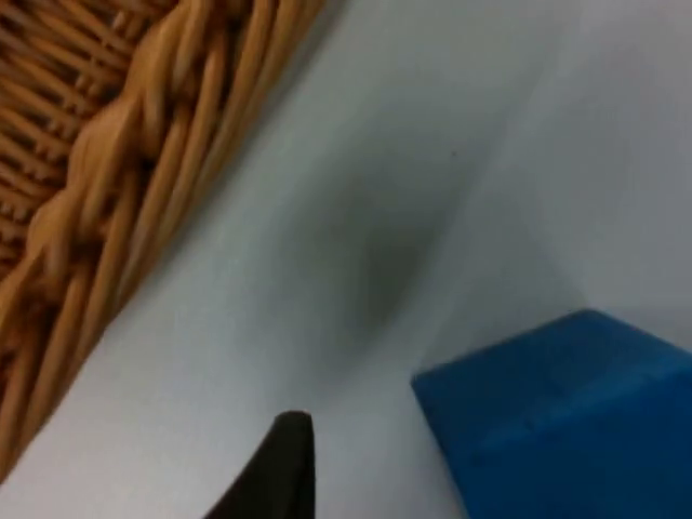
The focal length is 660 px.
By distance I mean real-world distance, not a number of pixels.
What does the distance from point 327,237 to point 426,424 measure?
0.184ft

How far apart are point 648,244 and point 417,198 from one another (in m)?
0.062

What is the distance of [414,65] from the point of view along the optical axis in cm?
16.8

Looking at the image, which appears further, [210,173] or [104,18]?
[104,18]

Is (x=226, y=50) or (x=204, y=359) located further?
(x=204, y=359)

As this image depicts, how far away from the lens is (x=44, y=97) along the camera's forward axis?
0.500 ft

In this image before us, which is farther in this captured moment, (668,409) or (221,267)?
(221,267)

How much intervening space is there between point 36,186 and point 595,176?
0.448ft

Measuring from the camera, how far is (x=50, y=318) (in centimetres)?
10.8

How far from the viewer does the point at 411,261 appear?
0.172 meters

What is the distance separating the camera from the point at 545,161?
0.171 meters

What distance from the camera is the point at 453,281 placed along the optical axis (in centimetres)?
17.3

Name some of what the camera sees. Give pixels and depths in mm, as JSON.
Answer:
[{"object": "blue block", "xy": [567, 416], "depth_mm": 123}]

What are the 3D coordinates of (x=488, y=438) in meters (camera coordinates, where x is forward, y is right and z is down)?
(0.123, 0.027, 0.030)

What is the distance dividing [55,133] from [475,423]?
0.112 metres

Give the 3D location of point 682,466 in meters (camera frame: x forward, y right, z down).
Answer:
(0.124, 0.063, 0.035)

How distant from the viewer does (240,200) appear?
0.169 meters

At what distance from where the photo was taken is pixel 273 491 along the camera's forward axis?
0.086 m
